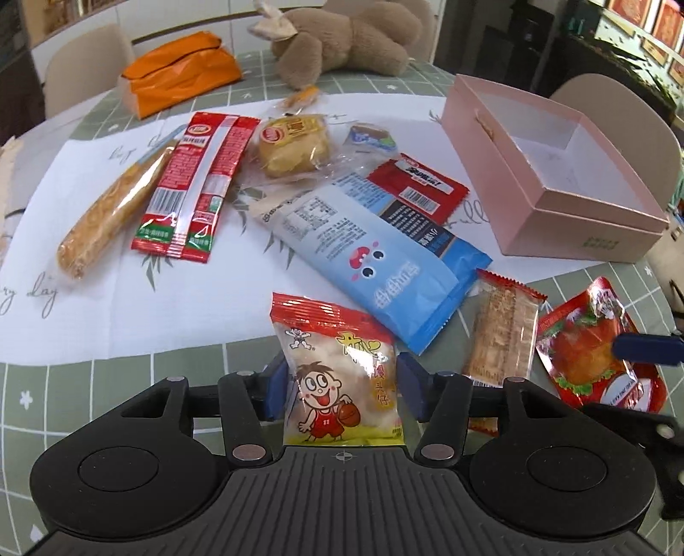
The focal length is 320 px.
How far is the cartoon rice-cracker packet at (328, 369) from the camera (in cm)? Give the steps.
Real span ≈ 4.1 cm
Endpoints: (290, 373), (395, 363)
Span in pixels = √((395 − 290)² + (373 − 363)²) = 105 px
Depth = focal length × real span ÷ span in pixels = 320 × 4.1 ÷ 105 = 12.5 cm
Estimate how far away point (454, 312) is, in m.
0.18
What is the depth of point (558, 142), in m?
0.32
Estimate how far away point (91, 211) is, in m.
0.17
